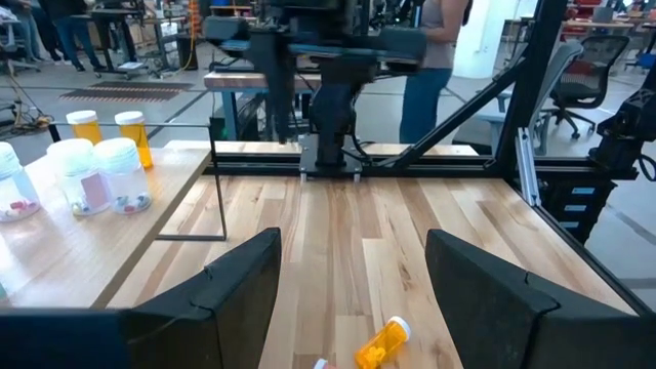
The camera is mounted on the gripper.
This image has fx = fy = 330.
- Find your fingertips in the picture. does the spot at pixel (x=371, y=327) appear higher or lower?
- In the picture, the spot at pixel (x=371, y=327) appears lower than the fingertips.
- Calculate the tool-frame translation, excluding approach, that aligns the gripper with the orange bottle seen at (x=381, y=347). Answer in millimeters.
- Move the gripper 42 mm to the right and 214 mm down.
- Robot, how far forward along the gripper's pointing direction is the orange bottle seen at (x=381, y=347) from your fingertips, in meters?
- 0.165 m along the approach axis.
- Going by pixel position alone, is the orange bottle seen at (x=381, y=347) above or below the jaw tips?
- In the photo, the orange bottle seen at (x=381, y=347) is below the jaw tips.
